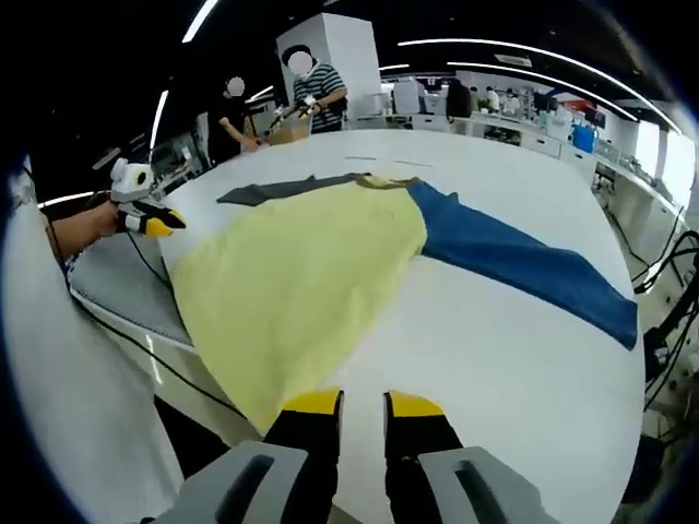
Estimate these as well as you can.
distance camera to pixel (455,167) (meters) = 0.464
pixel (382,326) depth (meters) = 0.189
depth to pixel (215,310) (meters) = 0.237
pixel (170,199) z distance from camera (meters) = 0.942
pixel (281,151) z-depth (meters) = 0.985
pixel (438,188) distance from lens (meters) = 0.382
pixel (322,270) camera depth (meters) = 0.246
